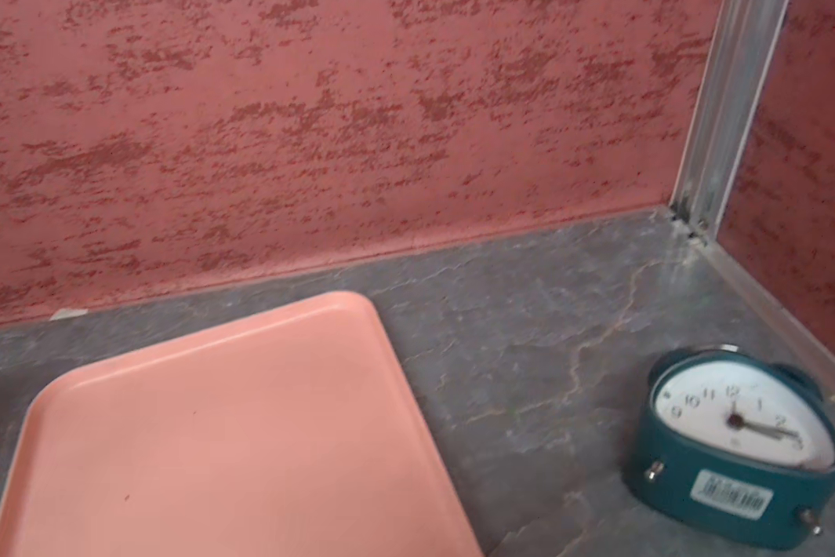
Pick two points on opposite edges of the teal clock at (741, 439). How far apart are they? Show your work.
Real size ~ 9.0 cm
Endpoints: (711, 531), (767, 363)
Size in the image = sqrt((767 - 711)**2 + (531 - 363)**2) = 177 px
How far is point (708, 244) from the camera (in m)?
0.51
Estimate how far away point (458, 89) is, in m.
0.44
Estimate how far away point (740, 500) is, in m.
0.25
